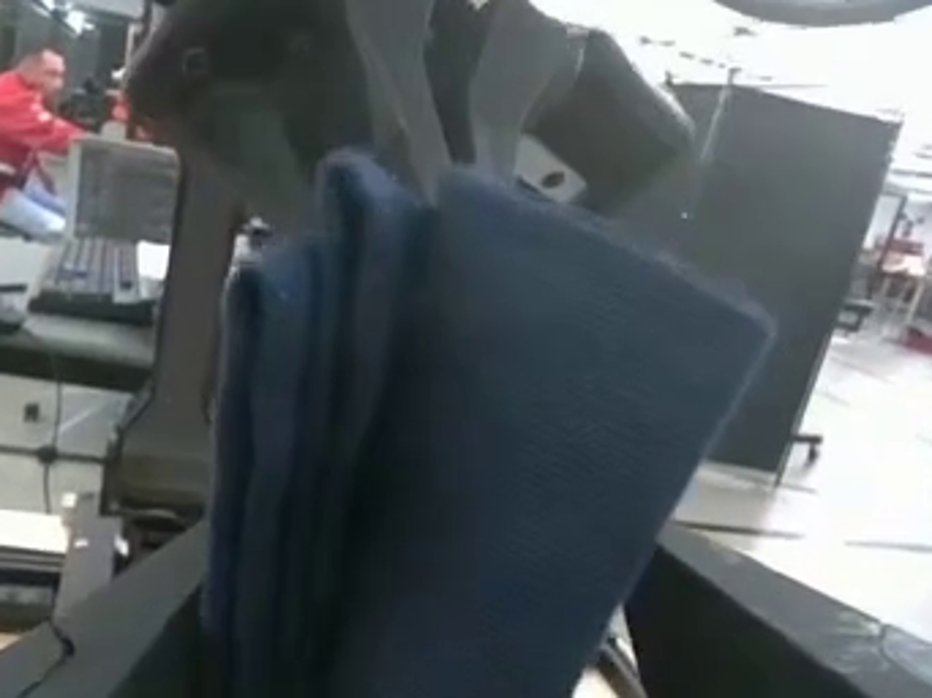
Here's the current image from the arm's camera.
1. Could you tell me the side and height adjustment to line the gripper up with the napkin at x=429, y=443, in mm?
left 4 millimetres / up 24 millimetres
